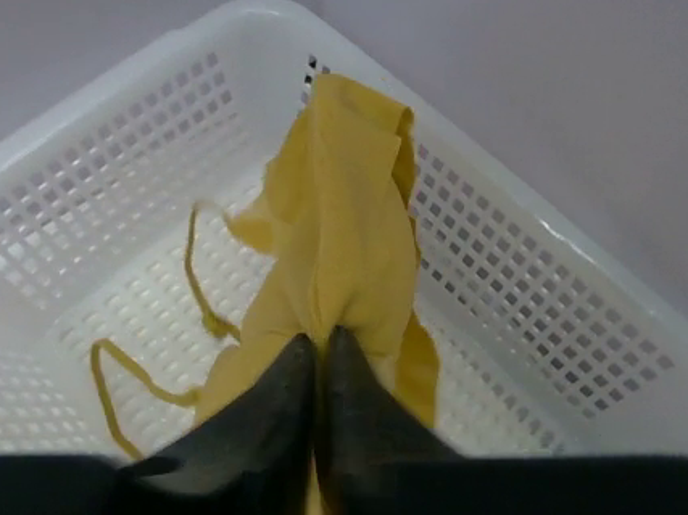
### Can you tell me whether the spot at pixel column 142, row 197 or the spot at pixel column 490, row 164 is closer to the camera?
[a] the spot at pixel column 142, row 197 [b] the spot at pixel column 490, row 164
[b] the spot at pixel column 490, row 164

### What's the camera's distance to the spot at pixel column 598, row 345?
[a] 31.3 centimeters [b] 5.3 centimeters [c] 9.5 centimeters [d] 17.3 centimeters
[a] 31.3 centimeters

### Looking at this photo, what's the depth of the spot at pixel column 16, row 309?
[a] 16.0 centimeters [b] 35.0 centimeters
[b] 35.0 centimeters

